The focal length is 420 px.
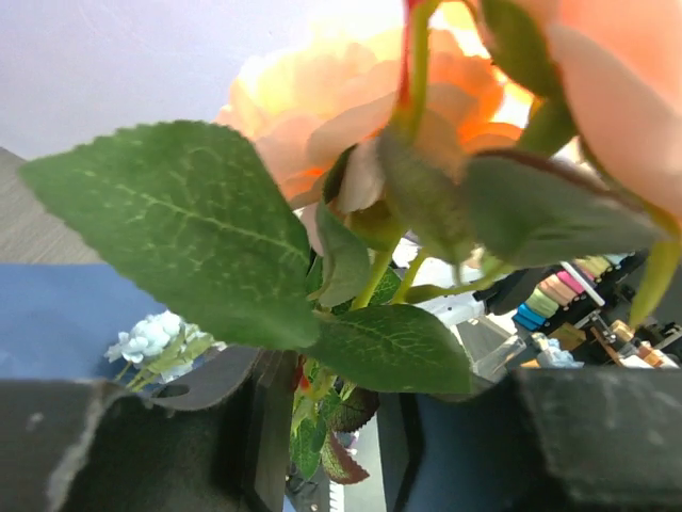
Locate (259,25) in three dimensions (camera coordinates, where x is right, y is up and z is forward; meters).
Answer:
(-0.123, 0.347, 0.618)

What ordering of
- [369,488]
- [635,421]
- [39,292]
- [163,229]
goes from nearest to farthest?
[635,421] → [163,229] → [39,292] → [369,488]

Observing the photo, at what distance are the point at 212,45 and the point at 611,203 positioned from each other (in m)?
0.693

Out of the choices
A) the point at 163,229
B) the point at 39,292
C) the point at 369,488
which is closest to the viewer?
the point at 163,229

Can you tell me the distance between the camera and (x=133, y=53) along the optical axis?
24.94 inches

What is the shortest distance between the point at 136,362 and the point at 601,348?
3356 millimetres

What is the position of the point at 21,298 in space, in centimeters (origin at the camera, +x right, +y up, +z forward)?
(-38.8, -4.8, 50.1)

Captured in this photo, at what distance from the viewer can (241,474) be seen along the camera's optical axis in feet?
0.214

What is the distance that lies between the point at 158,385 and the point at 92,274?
0.646ft

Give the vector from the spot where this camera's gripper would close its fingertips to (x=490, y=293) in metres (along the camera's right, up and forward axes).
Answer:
(0.197, -0.028, 0.395)

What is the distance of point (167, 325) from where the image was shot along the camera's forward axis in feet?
1.736

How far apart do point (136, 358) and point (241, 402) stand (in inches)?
18.85

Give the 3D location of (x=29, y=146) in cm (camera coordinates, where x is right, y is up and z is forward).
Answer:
(-52.3, 18.7, 69.2)

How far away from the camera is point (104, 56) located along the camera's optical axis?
633 mm

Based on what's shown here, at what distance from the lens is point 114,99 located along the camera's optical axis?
666mm

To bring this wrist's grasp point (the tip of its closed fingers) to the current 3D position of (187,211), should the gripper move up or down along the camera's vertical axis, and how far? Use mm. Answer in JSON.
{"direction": "up", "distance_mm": 25}

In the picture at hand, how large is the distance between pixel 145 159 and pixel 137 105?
0.719m

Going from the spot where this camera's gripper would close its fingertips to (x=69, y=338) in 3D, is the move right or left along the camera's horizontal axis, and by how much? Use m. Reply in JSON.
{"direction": "left", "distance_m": 0.328}

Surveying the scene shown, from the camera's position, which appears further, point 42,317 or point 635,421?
point 42,317

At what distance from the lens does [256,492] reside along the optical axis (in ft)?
0.234

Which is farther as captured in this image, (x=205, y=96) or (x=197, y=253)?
(x=205, y=96)

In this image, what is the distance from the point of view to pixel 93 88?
2.151 feet

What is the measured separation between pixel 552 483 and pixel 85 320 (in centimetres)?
61.5

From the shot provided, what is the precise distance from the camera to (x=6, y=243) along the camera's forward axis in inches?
21.33

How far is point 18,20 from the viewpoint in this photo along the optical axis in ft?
1.988

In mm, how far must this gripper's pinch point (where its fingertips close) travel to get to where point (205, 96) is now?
630
